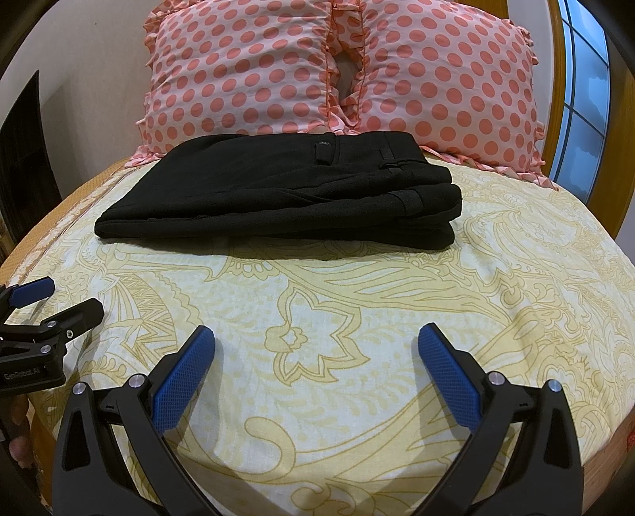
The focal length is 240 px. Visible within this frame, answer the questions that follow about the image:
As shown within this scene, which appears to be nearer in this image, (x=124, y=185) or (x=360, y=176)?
(x=360, y=176)

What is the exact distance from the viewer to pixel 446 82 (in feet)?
0.931

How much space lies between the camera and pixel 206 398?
89 millimetres

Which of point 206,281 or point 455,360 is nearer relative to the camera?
point 455,360

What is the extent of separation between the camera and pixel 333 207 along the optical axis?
0.498 feet

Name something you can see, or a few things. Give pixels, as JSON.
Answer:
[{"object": "wooden headboard", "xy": [482, 5]}, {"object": "window", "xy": [584, 99]}]

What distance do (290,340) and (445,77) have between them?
1.445 ft

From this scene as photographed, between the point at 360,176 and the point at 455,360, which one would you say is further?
the point at 360,176

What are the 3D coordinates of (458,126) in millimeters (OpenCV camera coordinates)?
(238, -224, 318)

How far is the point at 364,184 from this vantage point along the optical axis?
0.537 ft

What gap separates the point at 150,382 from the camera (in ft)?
0.203

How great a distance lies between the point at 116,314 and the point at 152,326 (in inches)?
1.53

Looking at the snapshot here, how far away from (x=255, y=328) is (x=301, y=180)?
0.415ft

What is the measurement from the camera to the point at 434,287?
0.137m

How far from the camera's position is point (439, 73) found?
0.279 m

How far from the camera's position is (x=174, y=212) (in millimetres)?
171

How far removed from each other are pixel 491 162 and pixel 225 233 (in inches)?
17.55

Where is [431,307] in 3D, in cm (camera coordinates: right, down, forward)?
(6.5, 2.6, 12.6)
